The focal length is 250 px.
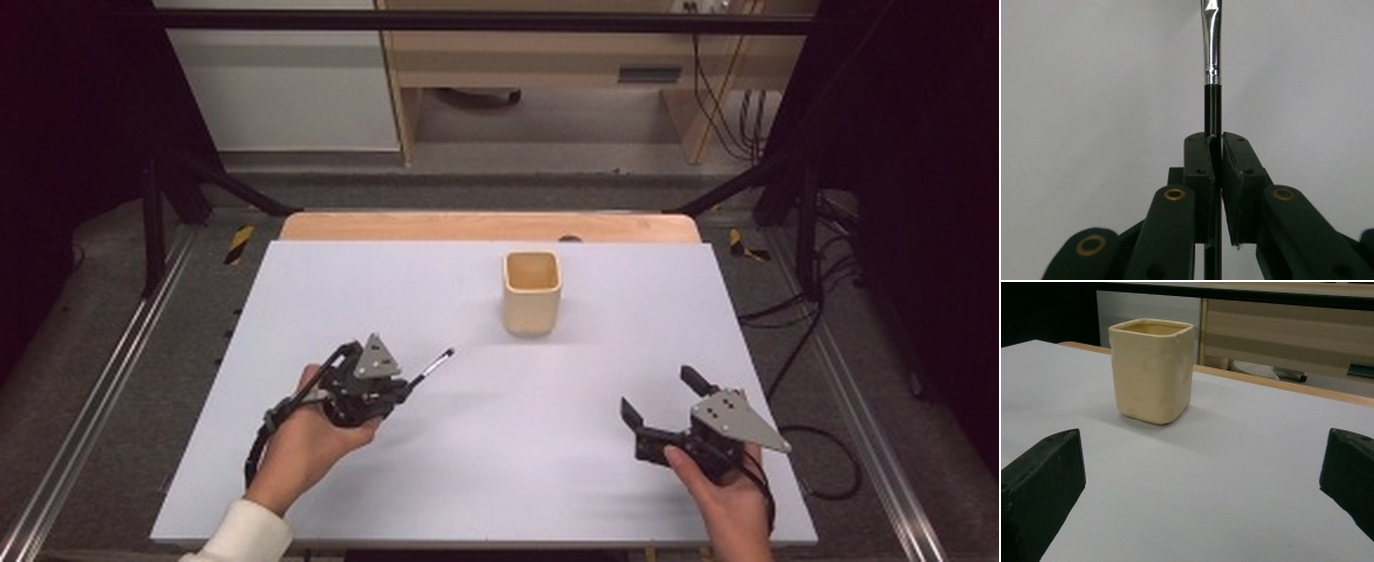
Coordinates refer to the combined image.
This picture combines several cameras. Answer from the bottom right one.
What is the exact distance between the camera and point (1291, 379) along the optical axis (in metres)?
2.081

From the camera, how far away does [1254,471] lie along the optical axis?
9.74 inches

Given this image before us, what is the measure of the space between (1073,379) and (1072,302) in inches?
53.17

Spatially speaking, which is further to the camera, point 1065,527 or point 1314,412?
point 1314,412

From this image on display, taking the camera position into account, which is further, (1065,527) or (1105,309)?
(1105,309)

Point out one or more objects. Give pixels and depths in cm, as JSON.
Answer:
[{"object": "cup", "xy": [1151, 369], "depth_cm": 26.7}]

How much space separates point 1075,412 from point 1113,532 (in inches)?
7.87

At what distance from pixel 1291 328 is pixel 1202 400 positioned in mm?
1157

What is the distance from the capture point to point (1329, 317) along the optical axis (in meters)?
1.211

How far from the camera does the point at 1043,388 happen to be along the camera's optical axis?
393 mm

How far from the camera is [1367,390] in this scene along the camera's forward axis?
1759 millimetres

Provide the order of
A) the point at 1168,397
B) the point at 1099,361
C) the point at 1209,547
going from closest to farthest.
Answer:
the point at 1209,547 → the point at 1168,397 → the point at 1099,361

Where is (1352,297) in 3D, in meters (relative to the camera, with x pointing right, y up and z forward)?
(0.574, 0.433, 0.893)

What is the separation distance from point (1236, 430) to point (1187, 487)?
113mm

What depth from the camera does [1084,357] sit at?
1.744ft

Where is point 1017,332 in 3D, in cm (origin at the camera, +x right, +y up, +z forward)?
(-90.9, 47.8, 132.1)

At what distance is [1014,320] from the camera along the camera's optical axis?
129.0 cm

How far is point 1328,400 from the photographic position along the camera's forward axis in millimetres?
391
